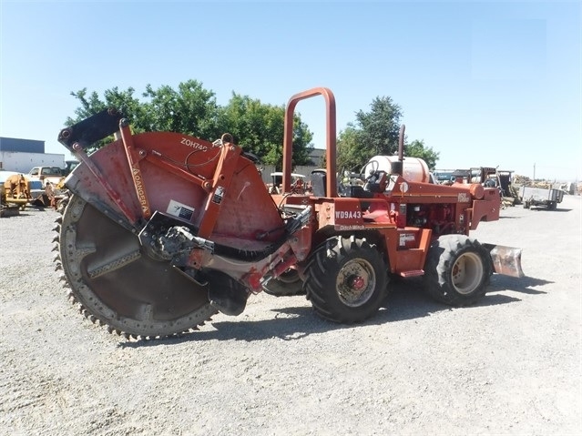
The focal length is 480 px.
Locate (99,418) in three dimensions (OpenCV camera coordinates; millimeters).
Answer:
(-1391, 1458, 3490)

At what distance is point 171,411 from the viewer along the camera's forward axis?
3.62 m

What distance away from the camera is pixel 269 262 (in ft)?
18.6

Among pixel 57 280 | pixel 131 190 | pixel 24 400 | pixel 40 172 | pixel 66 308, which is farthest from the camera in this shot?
pixel 40 172

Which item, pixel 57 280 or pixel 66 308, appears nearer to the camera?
pixel 66 308

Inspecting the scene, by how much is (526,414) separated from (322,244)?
2981 mm

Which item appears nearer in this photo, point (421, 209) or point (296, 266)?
point (296, 266)

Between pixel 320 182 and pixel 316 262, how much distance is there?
1406 millimetres

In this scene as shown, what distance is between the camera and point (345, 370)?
4465 millimetres

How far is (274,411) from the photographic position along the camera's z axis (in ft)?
12.0

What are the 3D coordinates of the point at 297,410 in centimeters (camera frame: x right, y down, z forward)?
(5, 148, 370)

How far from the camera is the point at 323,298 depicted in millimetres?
5773

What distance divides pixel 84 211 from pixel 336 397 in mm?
3030

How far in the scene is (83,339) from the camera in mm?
5070

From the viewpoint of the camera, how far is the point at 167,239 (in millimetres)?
4906

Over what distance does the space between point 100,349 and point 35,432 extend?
154 cm

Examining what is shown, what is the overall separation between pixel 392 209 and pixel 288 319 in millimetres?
2281

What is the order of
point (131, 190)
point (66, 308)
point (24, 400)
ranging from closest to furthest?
point (24, 400)
point (131, 190)
point (66, 308)

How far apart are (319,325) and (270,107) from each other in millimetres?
30379

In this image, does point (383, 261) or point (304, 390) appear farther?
point (383, 261)

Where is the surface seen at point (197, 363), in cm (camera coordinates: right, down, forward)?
(-88, 136, 448)

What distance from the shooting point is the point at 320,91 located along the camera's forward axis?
248 inches

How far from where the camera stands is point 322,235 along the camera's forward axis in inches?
253
